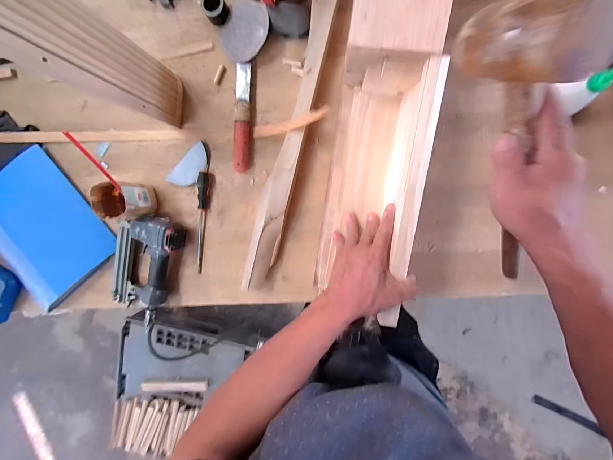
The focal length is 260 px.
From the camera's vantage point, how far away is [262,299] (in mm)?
589

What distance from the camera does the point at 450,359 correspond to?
4.462 ft

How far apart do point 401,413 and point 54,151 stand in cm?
85.2

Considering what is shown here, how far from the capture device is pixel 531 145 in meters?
0.25

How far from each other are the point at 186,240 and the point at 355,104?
45.4 cm

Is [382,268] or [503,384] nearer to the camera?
[382,268]

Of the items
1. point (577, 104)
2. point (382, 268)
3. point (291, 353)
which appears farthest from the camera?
point (577, 104)

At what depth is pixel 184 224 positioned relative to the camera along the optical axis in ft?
1.90

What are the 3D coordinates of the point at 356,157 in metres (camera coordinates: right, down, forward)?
(0.086, -0.125, 0.444)

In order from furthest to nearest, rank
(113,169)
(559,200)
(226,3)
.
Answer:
(113,169), (226,3), (559,200)

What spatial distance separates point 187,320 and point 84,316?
66.9cm

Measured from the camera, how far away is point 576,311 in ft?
0.87

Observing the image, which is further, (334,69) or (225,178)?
(225,178)

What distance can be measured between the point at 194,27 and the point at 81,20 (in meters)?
0.25

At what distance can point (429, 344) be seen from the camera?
132.2cm

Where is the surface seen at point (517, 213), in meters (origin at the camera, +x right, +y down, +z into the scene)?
(0.217, -0.017, 0.265)

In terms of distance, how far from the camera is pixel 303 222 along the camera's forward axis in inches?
22.18

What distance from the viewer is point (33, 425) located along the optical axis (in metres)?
1.48

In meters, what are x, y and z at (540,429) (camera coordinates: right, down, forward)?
(1.267, 1.077, 1.392)

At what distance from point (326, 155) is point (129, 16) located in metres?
0.51

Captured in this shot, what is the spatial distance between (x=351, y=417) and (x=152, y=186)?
584mm

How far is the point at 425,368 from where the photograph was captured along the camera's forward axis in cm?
55.5

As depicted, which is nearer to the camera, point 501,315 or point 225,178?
point 225,178
